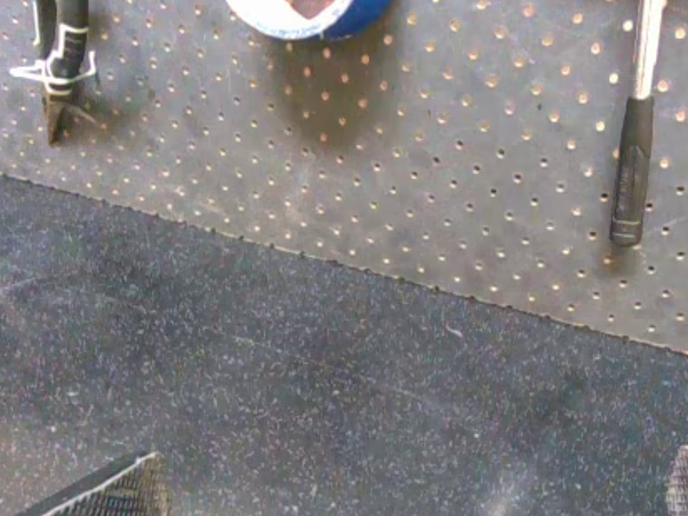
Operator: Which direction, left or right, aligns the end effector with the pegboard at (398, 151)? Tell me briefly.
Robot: Confirmed: left.
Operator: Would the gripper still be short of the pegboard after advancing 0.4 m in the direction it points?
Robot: no
